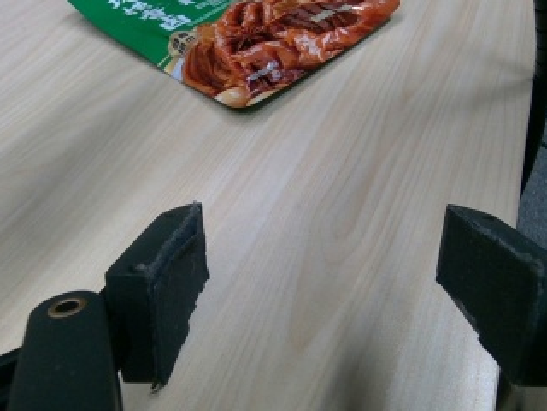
- Would you say point (322,64) sits under 0.1 metres away from the camera? Yes or no?
- No.
- Would you say point (197,386) sits under 0.2 metres away from the camera? Yes or no?
- Yes.
- Would you say point (161,257) sits under 0.2 metres away from the camera? Yes or no?
- Yes.
- Would you say point (453,137) sits under 0.46 metres away from the camera? Yes or no?
- Yes.
- Would you say point (511,339) sits under 0.03 metres away from the camera? Yes or no?
- No.
